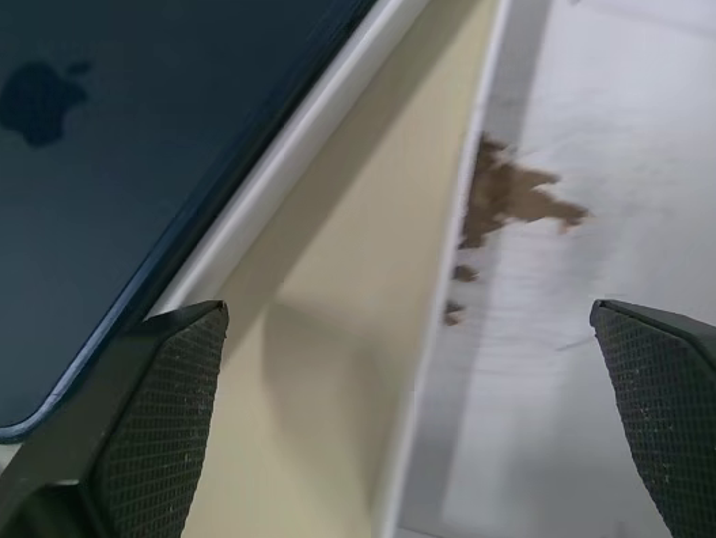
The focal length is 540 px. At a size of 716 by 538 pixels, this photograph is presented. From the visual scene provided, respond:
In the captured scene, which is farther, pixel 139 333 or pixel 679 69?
pixel 679 69

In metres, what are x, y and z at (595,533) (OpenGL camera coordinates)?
(0.053, -0.059, -0.116)

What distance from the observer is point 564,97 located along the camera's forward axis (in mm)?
136

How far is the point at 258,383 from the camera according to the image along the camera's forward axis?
0.121 metres

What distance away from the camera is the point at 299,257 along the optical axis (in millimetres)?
126

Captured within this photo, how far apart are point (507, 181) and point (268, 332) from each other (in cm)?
6.8

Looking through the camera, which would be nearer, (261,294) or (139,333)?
(139,333)

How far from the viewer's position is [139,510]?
63mm

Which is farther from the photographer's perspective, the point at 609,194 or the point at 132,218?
the point at 609,194

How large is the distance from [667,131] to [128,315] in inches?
5.21

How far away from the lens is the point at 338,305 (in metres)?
0.125

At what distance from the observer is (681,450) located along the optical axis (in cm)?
7.4

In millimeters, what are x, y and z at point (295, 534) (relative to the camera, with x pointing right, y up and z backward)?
(-14, -58, -114)

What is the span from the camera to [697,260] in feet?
0.423

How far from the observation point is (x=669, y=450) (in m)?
0.077

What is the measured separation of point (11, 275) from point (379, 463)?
3.21 inches

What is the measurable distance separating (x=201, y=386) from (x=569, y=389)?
0.083m

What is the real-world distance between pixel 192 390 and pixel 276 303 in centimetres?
4.4

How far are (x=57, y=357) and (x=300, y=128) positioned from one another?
60 mm

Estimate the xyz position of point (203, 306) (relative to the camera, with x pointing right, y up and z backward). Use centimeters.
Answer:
(-2.5, -0.6, -8.8)

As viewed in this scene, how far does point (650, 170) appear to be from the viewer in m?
0.133
